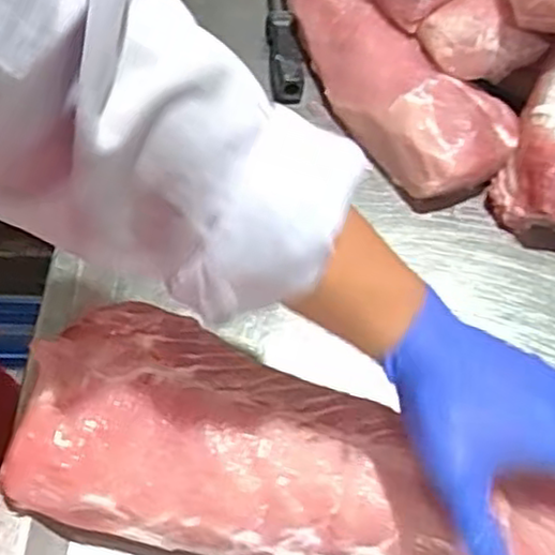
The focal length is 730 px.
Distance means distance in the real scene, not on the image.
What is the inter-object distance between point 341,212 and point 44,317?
1.021ft

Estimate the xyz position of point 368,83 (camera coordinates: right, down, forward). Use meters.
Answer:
(0.086, -0.188, 0.693)

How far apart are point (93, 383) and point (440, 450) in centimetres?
21.8

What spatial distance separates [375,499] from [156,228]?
8.19 inches

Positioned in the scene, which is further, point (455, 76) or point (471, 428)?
point (455, 76)

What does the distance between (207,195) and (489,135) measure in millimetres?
373

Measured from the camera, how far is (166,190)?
0.35m

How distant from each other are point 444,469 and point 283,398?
0.386ft

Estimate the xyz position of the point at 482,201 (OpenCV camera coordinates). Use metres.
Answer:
(0.181, -0.071, 0.668)

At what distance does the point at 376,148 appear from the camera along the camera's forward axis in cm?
67.0

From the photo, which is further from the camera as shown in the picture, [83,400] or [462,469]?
[83,400]

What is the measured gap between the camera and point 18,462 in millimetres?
473

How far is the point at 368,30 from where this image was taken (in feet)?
2.38

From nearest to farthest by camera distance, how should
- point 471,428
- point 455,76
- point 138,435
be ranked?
point 471,428, point 138,435, point 455,76

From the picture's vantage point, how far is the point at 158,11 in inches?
13.52

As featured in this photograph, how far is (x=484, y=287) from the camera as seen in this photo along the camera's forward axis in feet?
2.04

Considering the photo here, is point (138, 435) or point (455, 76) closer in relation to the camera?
point (138, 435)

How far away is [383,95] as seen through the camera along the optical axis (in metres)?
0.68

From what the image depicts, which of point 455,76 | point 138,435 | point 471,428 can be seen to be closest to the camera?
point 471,428

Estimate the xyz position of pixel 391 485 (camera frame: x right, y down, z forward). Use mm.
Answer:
(64, 116, 463)

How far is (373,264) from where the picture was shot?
0.40 meters

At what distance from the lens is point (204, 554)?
48.2cm

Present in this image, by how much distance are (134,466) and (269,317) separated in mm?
165
